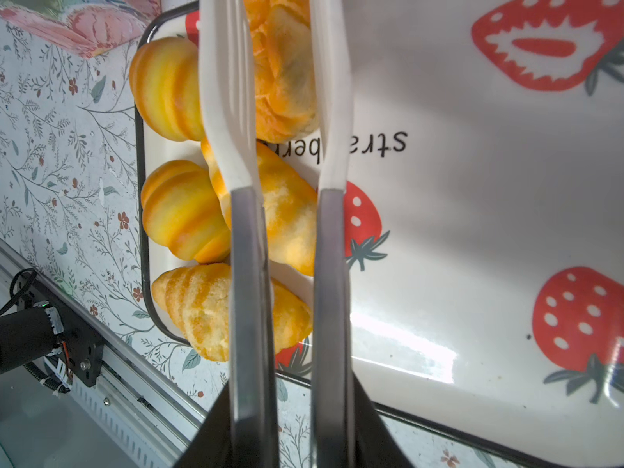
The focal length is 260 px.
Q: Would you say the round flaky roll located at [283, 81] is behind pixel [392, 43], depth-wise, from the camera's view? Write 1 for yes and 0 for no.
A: 0
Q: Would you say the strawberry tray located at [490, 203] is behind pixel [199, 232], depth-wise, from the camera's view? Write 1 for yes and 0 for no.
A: 0
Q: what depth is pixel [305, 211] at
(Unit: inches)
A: Roughly 6.4 inches.
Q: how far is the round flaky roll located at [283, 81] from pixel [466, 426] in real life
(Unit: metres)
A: Roughly 0.213 metres in a straight line.
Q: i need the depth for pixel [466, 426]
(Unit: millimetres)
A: I'd estimate 165 millimetres.
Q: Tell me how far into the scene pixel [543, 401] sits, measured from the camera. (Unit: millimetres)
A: Around 154 millimetres.
